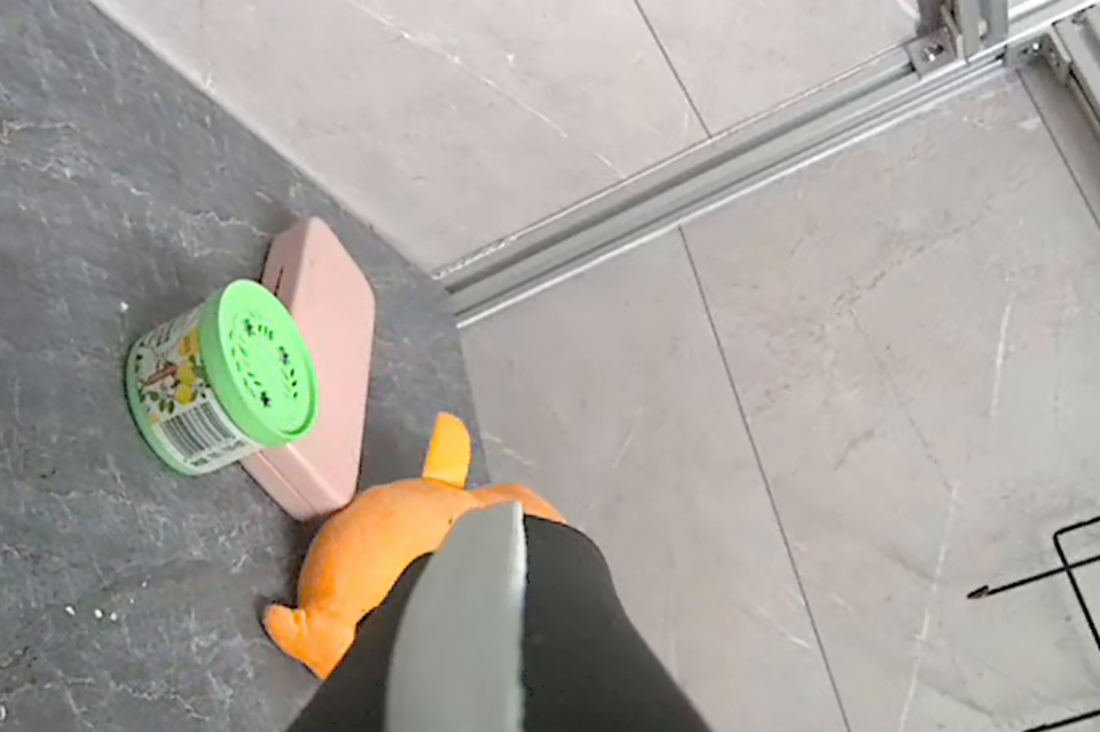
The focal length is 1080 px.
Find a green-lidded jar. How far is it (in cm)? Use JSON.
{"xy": [224, 368], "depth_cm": 42.9}
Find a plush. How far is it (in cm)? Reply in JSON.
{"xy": [394, 522], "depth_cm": 52.2}
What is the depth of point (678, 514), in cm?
77.5
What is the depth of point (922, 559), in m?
0.691
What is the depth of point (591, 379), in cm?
83.7
